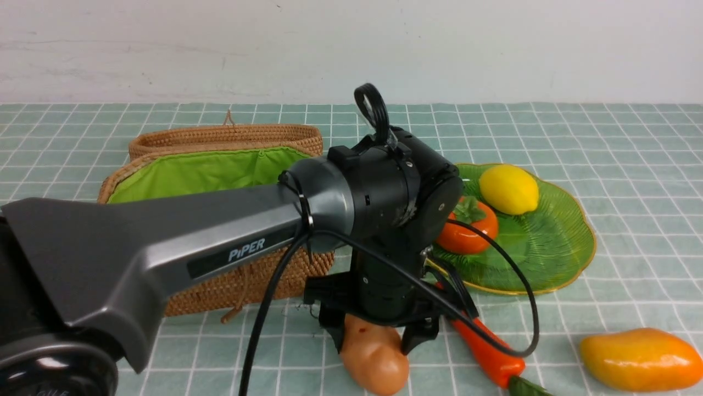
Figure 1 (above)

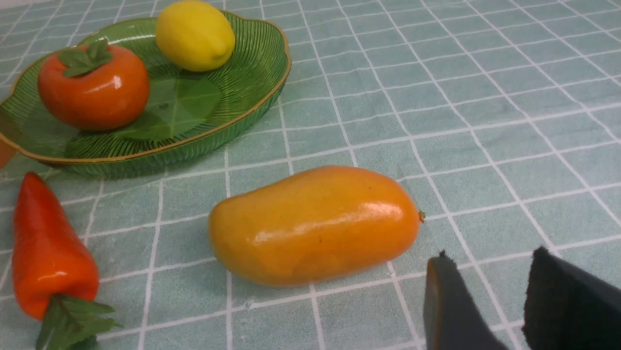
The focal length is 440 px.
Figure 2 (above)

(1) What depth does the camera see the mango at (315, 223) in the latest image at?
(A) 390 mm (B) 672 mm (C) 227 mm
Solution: (C)
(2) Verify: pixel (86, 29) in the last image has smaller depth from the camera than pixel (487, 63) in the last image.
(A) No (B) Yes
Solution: (A)
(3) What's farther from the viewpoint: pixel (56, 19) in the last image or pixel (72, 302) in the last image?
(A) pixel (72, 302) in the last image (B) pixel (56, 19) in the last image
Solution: (B)
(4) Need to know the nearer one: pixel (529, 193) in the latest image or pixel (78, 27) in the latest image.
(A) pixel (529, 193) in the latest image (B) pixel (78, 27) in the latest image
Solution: (A)
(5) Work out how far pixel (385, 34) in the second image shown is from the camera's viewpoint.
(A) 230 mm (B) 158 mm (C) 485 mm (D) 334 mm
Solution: (C)
